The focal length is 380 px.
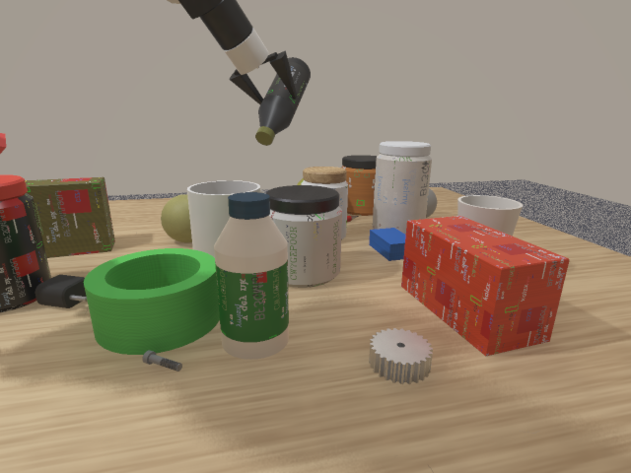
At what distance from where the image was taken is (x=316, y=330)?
0.329 metres

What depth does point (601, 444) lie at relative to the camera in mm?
220

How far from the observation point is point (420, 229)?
36.5 cm

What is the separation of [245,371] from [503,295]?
19.6 centimetres

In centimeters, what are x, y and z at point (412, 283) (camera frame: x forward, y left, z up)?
(38.7, -9.8, -4.7)

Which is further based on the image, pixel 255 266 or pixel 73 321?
pixel 73 321

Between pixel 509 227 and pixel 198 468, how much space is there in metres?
0.366

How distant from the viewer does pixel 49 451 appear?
0.212 m

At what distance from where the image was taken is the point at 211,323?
0.327 m

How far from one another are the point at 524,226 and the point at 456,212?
0.380ft

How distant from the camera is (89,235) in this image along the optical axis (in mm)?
485

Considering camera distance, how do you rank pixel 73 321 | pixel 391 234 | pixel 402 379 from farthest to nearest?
pixel 391 234 → pixel 73 321 → pixel 402 379

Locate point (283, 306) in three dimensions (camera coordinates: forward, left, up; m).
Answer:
(0.294, 0.025, -0.054)

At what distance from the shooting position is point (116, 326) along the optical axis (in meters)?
0.288

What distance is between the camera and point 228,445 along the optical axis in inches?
8.54

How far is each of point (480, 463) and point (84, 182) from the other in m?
0.490

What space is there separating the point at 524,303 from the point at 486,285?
0.033 metres

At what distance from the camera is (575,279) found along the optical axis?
433 mm

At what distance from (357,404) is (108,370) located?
0.180 meters

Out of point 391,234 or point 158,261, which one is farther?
point 391,234

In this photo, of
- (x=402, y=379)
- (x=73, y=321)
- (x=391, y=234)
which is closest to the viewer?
(x=402, y=379)

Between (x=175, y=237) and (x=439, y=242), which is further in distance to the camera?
(x=175, y=237)

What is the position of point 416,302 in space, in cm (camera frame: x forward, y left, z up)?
(37.9, -10.0, -6.5)
